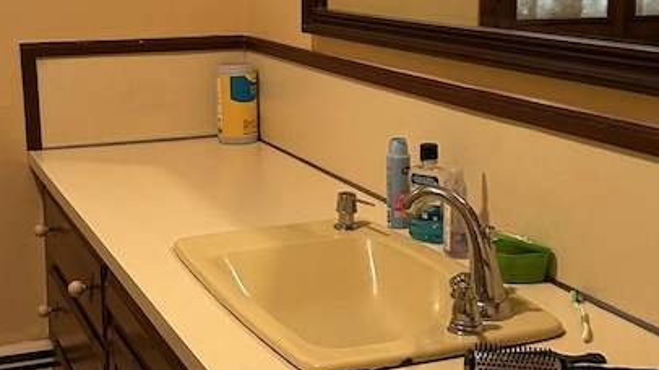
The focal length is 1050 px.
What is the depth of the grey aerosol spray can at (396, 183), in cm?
186.7
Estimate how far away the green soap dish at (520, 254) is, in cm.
156.1
